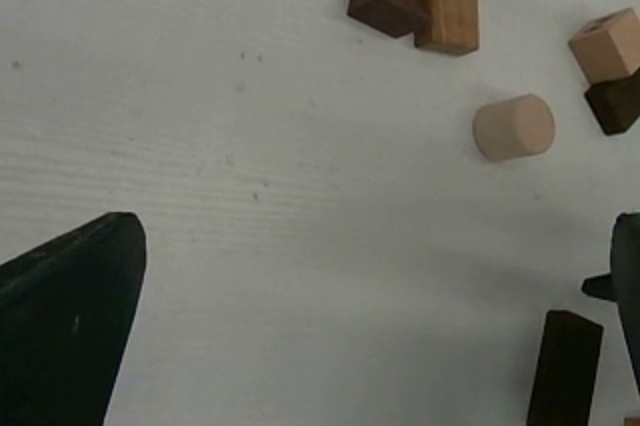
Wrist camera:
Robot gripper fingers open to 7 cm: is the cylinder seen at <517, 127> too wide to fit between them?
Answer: no
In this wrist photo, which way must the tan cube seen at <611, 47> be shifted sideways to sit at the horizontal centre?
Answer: left
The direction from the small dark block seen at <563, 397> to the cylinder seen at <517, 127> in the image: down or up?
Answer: up
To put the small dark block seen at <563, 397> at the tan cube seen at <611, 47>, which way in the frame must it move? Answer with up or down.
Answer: up
